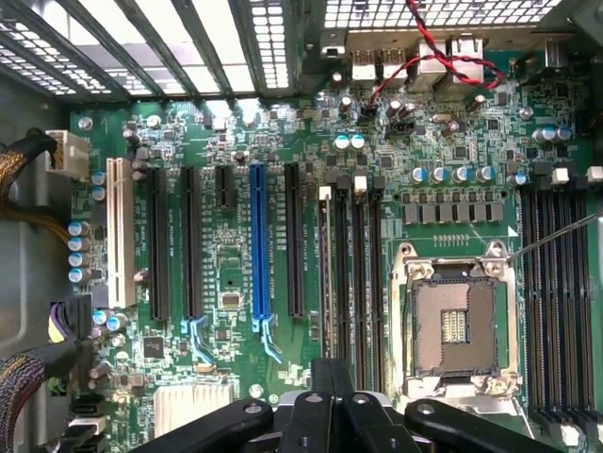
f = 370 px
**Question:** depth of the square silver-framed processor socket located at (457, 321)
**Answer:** 0.226 m or so.

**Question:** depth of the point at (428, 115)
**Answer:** 0.228 m or so.

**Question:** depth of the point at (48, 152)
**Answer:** 0.185 m or so.

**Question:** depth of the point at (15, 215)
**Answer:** 0.186 m or so.

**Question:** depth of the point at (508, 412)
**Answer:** 0.214 m or so.

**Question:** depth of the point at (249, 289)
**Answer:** 0.226 m or so.

